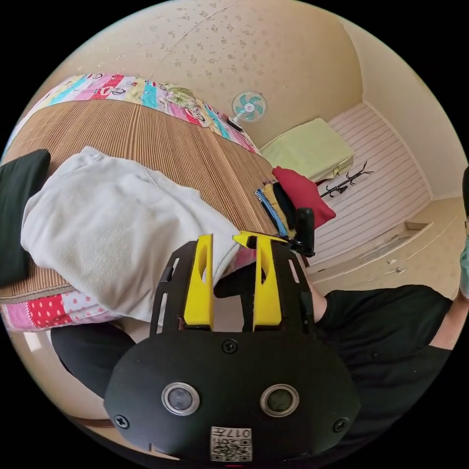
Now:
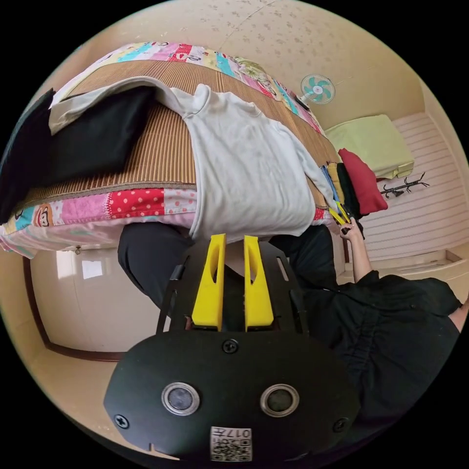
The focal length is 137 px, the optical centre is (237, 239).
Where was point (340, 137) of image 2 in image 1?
[276, 151]
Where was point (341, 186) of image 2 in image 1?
[281, 207]
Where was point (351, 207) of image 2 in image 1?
[295, 226]
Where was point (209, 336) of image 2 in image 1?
on the gripper
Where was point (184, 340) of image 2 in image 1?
on the gripper
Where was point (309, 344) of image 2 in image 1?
on the gripper
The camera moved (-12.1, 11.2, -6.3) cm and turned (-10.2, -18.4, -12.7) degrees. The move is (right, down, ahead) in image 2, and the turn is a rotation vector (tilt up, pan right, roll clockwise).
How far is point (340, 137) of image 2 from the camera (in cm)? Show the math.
In image 1: (276, 151)
Lens distortion: too large to triangulate
Estimated depth ≈ 150.6 cm
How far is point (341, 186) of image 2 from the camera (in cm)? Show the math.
In image 1: (281, 207)
Lens distortion: too large to triangulate
Estimated depth ≈ 75.2 cm
